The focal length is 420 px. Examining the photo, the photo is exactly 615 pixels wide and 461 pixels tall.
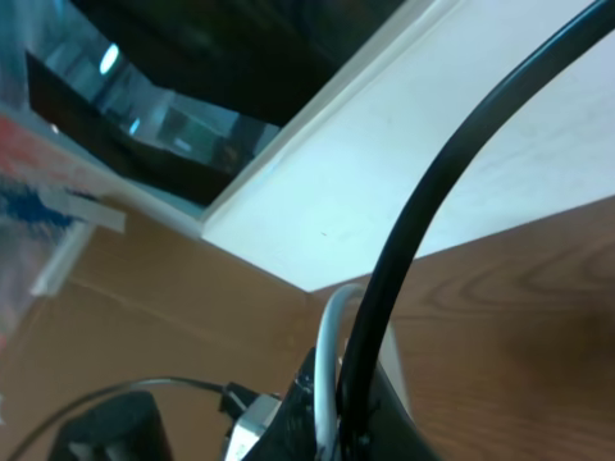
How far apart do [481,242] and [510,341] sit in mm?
199

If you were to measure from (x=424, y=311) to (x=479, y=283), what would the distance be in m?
0.125

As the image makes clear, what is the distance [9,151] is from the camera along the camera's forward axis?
37.58 inches

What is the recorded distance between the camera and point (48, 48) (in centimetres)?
80.4

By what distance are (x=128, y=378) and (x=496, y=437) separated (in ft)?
2.576

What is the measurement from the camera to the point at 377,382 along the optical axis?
73 mm

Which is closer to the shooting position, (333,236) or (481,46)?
(481,46)

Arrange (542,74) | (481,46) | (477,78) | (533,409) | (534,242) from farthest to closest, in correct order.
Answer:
(534,242)
(533,409)
(477,78)
(481,46)
(542,74)

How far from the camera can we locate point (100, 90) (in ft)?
2.832

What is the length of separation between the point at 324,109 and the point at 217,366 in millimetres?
736

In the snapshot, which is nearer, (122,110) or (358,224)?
(358,224)

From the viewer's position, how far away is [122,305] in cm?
99.0

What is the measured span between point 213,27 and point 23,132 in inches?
22.42

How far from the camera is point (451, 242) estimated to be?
0.768 m

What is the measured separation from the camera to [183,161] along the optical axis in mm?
981

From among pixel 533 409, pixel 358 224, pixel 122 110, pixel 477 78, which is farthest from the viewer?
pixel 122 110

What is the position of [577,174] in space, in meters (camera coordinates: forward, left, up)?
(0.534, -0.362, 0.075)

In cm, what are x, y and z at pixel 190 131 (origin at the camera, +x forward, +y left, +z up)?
(89.6, 24.7, 21.1)

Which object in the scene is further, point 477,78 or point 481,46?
point 477,78

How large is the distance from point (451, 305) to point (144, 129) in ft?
2.406

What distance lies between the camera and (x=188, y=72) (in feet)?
2.583

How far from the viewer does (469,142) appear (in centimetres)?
7.5

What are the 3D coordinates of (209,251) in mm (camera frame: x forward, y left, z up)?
(1114, 256, -56)
